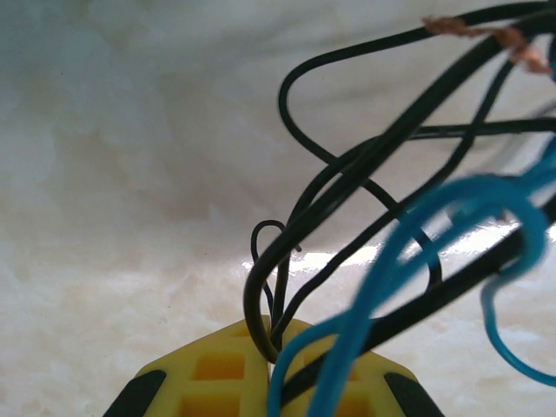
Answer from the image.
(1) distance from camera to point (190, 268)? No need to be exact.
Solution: I'd estimate 138 mm.
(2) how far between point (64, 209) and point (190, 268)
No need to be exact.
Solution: roughly 56 mm
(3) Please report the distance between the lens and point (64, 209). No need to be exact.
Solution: Maybe 137 mm.
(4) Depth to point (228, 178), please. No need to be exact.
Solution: I'd estimate 124 mm.
